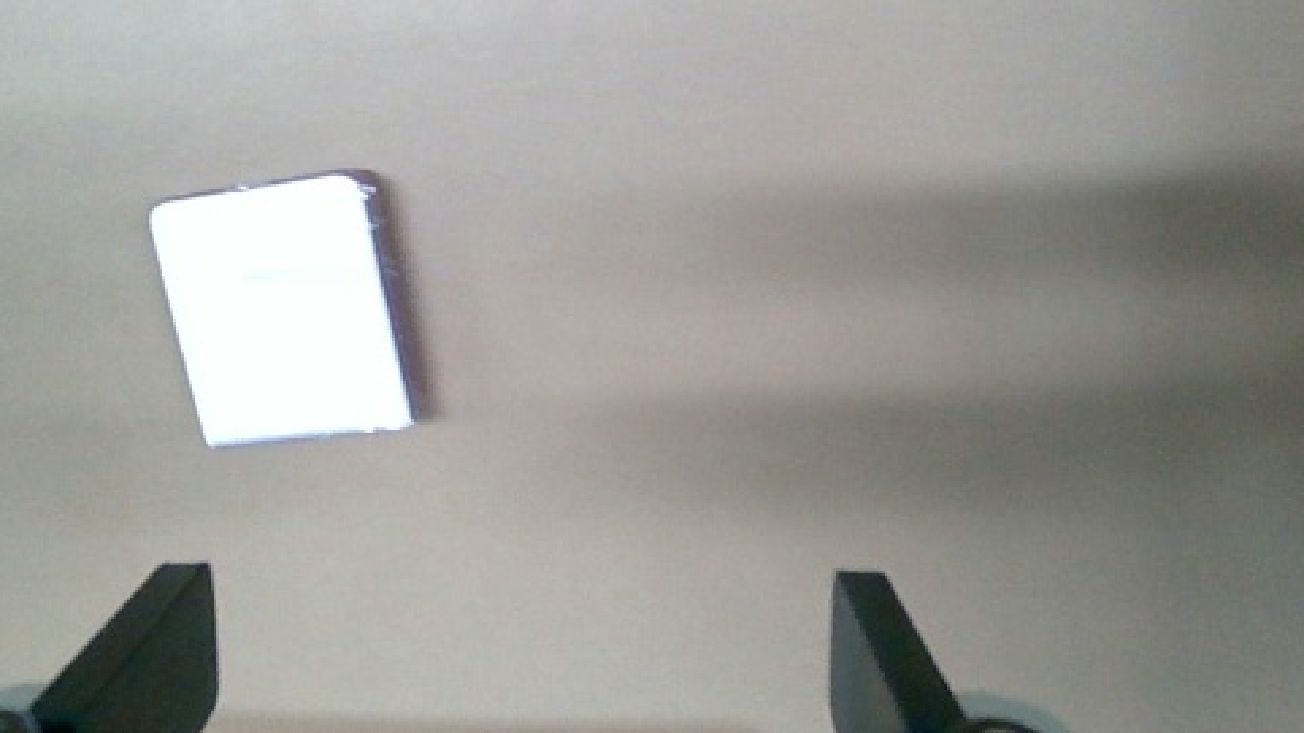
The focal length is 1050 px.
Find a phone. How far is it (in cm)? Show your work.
Pixel: (282, 304)
Endpoints: (264, 185), (311, 437)
Span in pixels = sqrt((311 - 264)^2 + (437 - 185)^2) = 256 px
Physical span: about 8.8 cm
Distance from the camera = focal length * physical span / span in pixels = 1050 * 8.8 / 256 = 36.1 cm
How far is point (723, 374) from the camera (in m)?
0.34
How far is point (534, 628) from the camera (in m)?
0.37
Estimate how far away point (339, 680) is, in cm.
37.9
